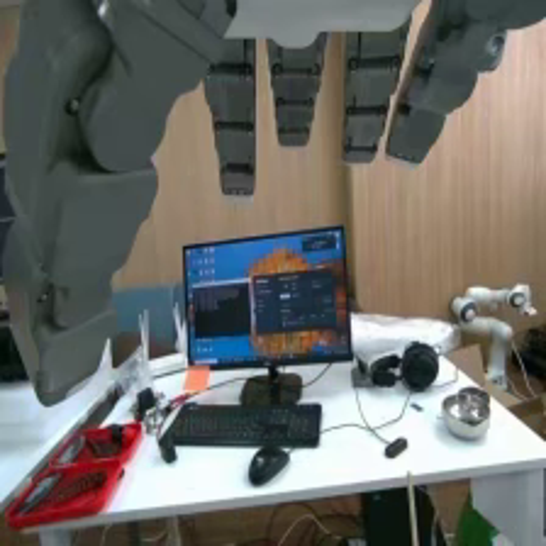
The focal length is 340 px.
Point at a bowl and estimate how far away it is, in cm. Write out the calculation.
Location: (466, 418)
Opposite edges: (442, 414), (488, 414)
Apparent span = 488 - 442 = 46 px
True span ≈ 10.6 cm
Depth = focal length × true span / apparent span = 340 × 10.6 / 46 = 78.3 cm
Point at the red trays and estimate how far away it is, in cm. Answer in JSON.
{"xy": [98, 496], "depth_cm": 74.8}
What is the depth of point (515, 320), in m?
2.756
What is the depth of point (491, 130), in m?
2.594
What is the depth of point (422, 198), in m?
2.564
